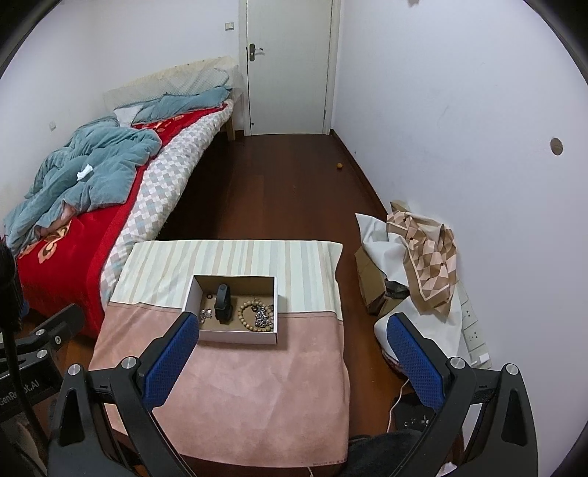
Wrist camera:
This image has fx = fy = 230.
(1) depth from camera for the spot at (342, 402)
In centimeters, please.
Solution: 33.2 centimeters
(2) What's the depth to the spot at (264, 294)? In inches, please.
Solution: 18.7 inches
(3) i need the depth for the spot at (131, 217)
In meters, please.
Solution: 0.598 meters
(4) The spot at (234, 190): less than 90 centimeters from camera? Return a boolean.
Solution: False
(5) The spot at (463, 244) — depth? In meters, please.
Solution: 0.624 meters
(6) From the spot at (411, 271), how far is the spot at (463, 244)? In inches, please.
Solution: 9.3 inches
